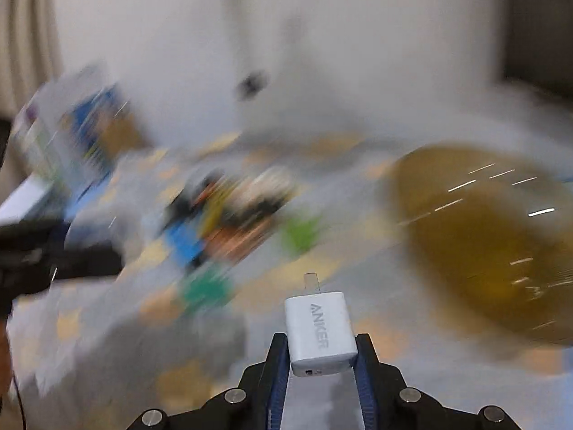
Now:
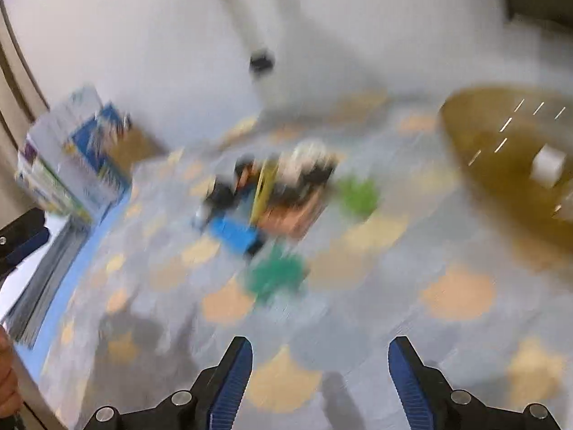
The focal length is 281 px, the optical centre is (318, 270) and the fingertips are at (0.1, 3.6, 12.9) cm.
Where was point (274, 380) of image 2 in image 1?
[183, 384]
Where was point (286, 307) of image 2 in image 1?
[208, 323]
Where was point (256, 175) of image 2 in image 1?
[213, 195]
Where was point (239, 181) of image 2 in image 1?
[197, 198]
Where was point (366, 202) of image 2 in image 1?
[305, 240]
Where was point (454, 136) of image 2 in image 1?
[404, 189]
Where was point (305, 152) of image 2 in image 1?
[266, 181]
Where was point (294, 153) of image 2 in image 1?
[256, 180]
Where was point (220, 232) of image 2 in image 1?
[172, 240]
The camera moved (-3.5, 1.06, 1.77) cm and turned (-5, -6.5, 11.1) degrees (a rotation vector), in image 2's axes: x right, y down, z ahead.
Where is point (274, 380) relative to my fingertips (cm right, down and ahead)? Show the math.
Same point in image 1: (183, 384)
Lens distortion: too large to triangulate
Depth by eye ≈ 19.1 cm
Right of the camera ≈ -3.2 cm
Down from the camera ≈ 8.0 cm
Offset = (right, down, depth) − fingertips = (-3.2, 8.0, 19.1) − (0.1, 3.6, 12.9) = (-3.3, 4.4, 6.2) cm
Between the fingers? no
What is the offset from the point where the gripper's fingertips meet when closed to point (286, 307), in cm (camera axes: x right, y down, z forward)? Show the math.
Same point in image 1: (208, 323)
Lens distortion: too large to triangulate
Depth by eye ≈ 22.5 cm
Right of the camera = (x − centre x) × depth / focal length = (286 − 318) × 22.5 / 281 = -2.6 cm
Down from the camera = (y − centre y) × depth / focal length = (307 − 270) × 22.5 / 281 = 3.0 cm
Offset = (right, down, depth) − fingertips = (-2.6, 3.0, 22.5) − (0.1, 3.6, 12.9) = (-2.7, -0.6, 9.6) cm
Between the fingers? no
